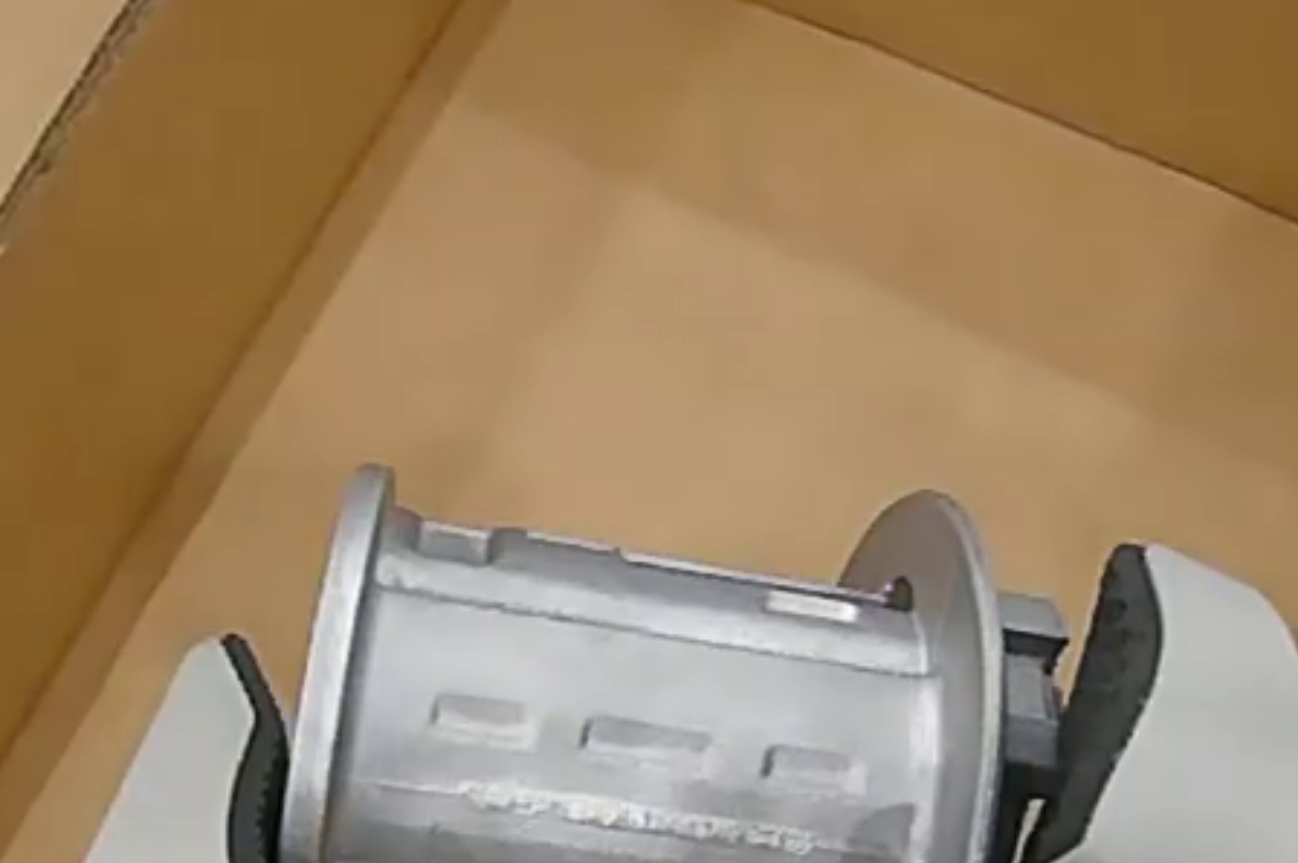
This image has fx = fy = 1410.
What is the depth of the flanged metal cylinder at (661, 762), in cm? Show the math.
Physical size ≈ 5.2 cm
Edge pixels: (295, 706), (991, 813)
Size in the image = √((991 − 295)² + (813 − 706)²) = 704 px
Depth = focal length × physical size ÷ size in the image = 1410 × 5.2 ÷ 704 = 10.4 cm
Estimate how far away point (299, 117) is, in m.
0.240
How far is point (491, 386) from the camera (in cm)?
25.0
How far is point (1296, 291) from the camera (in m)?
0.236
